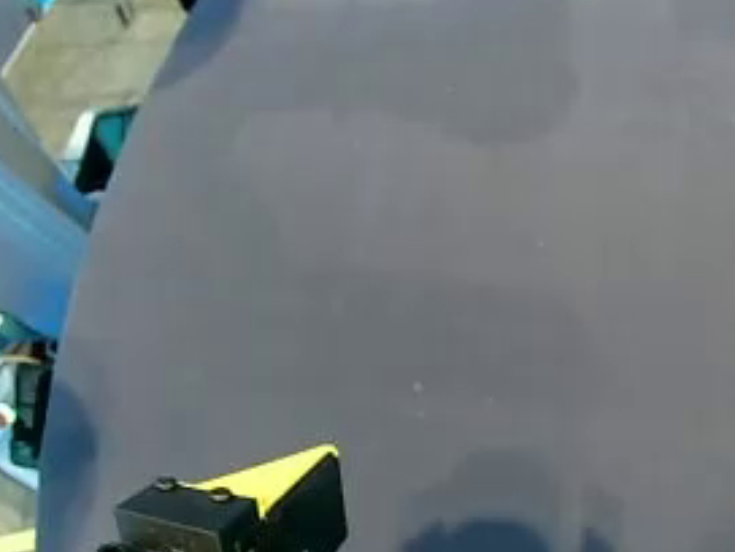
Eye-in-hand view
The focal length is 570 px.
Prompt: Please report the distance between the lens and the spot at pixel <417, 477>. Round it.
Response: roughly 0.34m

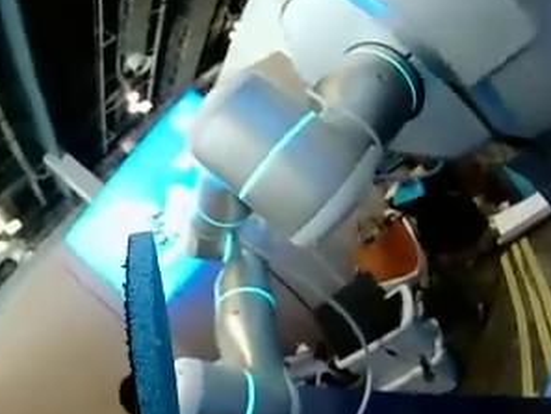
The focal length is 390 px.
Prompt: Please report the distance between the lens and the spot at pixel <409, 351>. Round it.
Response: roughly 1.49m

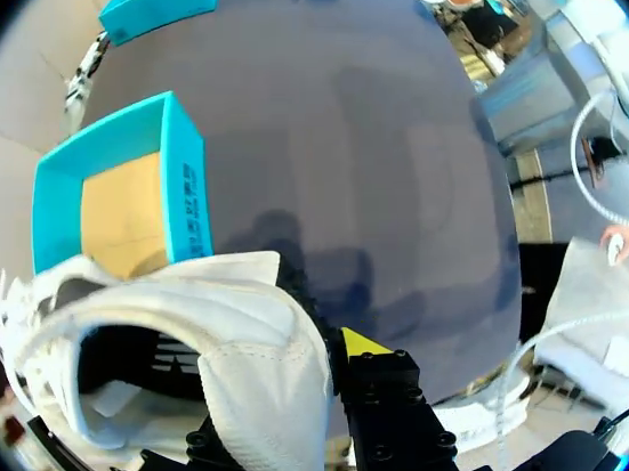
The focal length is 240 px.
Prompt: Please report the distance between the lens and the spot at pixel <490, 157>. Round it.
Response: roughly 0.43m

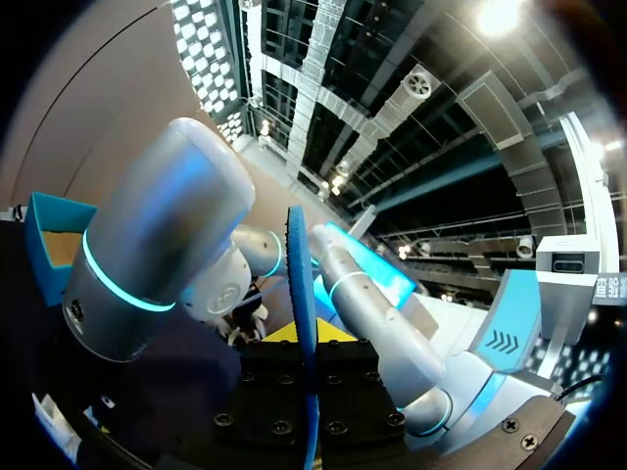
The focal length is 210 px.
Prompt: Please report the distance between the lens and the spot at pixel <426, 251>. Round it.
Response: roughly 8.70m

